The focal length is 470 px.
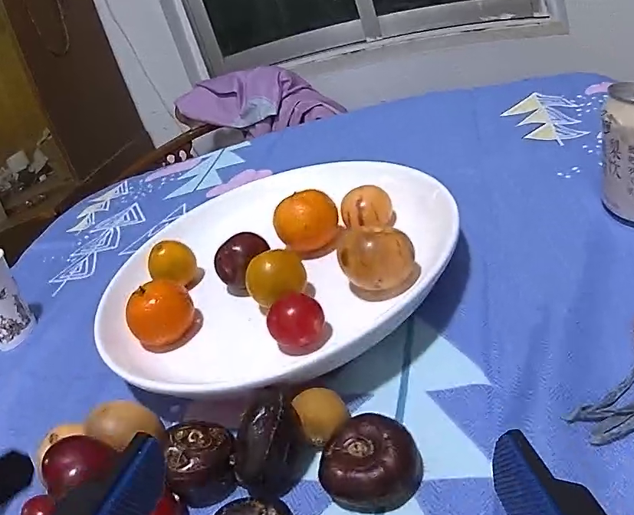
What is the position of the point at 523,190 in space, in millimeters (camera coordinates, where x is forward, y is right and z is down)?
(352, 165, -57)

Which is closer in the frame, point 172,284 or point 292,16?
point 172,284

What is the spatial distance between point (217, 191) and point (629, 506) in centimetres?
50.0

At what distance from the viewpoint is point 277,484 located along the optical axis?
0.19 m

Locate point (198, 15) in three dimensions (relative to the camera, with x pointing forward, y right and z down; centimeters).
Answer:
(142.7, -40.3, -83.1)

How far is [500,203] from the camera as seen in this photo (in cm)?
34.4

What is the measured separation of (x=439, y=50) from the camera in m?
1.27

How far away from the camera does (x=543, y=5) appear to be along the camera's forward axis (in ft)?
3.90

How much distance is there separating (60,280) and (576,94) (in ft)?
2.12

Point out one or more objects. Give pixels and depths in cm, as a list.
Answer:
- dark plum (241, 260): 31.0 cm
- red fruit (296, 321): 24.8 cm
- blue-clothed table (520, 279): 26.7 cm

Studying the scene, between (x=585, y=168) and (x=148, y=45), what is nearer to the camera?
(x=585, y=168)

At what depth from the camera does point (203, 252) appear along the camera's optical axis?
0.39 m

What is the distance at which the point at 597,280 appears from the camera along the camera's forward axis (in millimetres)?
245

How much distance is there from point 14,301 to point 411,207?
1.239ft

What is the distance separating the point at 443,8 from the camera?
1.29 metres

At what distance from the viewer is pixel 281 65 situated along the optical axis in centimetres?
145.4

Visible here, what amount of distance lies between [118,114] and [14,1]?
0.54 metres

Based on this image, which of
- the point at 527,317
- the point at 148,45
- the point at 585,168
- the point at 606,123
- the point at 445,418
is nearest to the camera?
the point at 445,418
